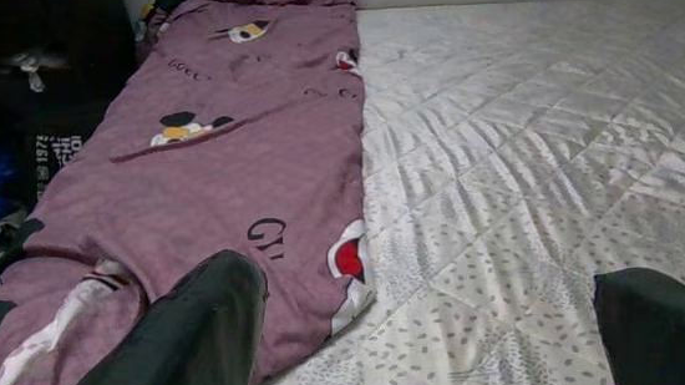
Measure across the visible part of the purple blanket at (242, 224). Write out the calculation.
True size ≈ 40.5 cm
Endpoints: (26, 224), (363, 224)
Size in the image = 363 - 26 = 337 px
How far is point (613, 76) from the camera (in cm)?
96.3
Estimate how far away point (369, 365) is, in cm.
43.8
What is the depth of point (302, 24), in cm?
117.8
